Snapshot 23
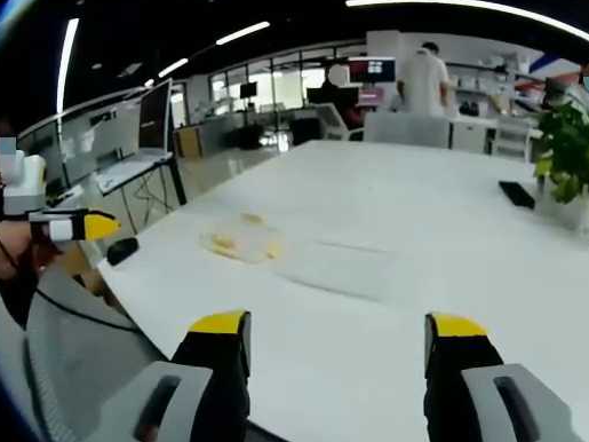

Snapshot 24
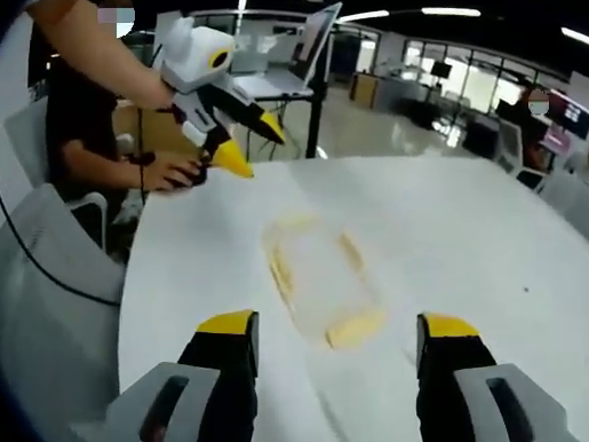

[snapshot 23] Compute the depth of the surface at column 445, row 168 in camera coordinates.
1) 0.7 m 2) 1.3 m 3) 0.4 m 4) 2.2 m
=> 1) 0.7 m
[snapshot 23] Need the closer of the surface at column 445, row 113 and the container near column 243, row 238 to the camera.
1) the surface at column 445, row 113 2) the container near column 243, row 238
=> 2) the container near column 243, row 238
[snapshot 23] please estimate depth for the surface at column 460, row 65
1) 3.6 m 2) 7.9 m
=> 1) 3.6 m
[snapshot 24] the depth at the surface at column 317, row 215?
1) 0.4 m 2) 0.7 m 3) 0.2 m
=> 1) 0.4 m
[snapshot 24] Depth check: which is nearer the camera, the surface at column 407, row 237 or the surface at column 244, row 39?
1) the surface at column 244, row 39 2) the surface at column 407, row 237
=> 2) the surface at column 407, row 237
